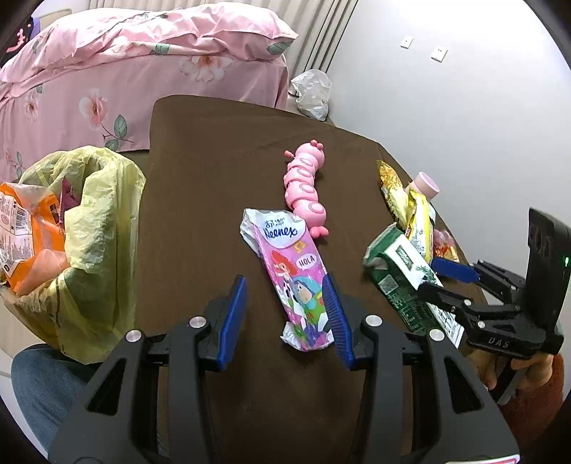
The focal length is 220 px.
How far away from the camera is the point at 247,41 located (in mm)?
313

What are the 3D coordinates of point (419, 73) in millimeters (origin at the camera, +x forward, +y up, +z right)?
(762, 807, 711)

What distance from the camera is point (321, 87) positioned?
1.55 metres

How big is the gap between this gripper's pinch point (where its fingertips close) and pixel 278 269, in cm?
2.4

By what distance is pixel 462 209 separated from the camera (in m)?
0.64

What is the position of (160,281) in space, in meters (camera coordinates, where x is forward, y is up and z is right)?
(0.127, -0.036, -0.082)

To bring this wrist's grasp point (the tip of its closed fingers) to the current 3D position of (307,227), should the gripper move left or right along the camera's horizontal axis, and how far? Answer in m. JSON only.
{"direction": "right", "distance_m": 0.021}

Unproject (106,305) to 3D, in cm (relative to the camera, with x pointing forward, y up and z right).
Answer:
(15.7, -7.8, -17.6)

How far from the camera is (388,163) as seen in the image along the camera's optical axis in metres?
0.47

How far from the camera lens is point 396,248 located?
0.630 feet

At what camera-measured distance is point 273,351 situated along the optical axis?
12.7 centimetres

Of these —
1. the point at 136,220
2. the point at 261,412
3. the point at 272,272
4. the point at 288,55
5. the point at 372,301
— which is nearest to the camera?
the point at 261,412

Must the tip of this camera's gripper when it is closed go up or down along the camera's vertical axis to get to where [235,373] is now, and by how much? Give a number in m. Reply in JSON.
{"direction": "down", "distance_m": 0.052}

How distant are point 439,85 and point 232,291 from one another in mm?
1172

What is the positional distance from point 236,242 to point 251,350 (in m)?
0.08

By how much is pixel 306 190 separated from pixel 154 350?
0.595ft

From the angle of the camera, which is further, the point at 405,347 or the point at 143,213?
the point at 143,213

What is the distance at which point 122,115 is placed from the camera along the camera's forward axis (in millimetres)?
379

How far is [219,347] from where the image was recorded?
67 millimetres

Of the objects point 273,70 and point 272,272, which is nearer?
point 272,272

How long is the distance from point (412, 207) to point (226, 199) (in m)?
0.24

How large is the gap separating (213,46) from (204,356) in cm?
50.1

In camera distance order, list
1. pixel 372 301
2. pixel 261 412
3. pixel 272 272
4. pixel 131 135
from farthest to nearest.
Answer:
pixel 131 135 → pixel 372 301 → pixel 272 272 → pixel 261 412

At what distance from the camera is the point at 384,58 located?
3.255 ft

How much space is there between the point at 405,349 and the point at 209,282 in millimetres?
123

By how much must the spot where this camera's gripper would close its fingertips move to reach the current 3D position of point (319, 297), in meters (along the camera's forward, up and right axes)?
(0.029, -0.018, 0.028)

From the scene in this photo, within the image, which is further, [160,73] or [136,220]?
[160,73]
